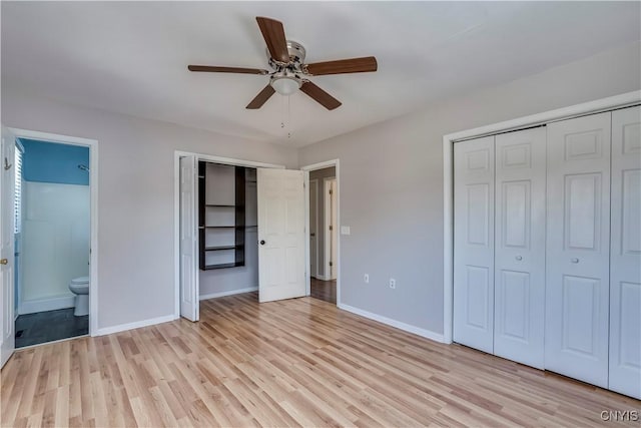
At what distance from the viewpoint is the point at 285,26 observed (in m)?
1.89

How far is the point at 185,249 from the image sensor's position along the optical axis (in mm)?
3805

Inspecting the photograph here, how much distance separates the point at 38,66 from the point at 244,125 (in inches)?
77.6

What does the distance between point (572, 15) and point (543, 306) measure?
2103mm

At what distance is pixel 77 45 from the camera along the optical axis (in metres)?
2.10

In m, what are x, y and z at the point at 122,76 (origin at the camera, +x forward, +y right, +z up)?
(2.56, -1.68, 1.16)

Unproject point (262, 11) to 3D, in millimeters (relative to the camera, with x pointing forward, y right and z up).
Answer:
(1744, -333, 1169)

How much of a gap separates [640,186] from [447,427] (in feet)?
6.79

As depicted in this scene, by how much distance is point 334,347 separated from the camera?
2977mm

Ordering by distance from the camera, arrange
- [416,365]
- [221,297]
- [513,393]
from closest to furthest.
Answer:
[513,393], [416,365], [221,297]

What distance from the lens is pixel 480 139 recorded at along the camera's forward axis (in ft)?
9.45

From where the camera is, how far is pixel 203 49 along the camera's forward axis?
7.04ft

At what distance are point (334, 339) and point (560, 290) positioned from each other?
206 cm

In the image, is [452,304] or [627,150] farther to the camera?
[452,304]

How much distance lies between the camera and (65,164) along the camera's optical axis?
430 centimetres

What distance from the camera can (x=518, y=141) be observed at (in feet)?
8.66

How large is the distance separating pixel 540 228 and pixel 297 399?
2365mm

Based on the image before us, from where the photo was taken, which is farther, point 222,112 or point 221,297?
point 221,297

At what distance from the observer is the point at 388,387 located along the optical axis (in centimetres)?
227

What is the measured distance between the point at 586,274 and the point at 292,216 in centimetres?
355

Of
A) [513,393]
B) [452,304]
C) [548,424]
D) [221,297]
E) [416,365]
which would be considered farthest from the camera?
[221,297]

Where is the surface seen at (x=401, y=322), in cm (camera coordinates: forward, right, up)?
(348, 93, -125)

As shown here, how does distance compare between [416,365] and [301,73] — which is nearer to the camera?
[301,73]
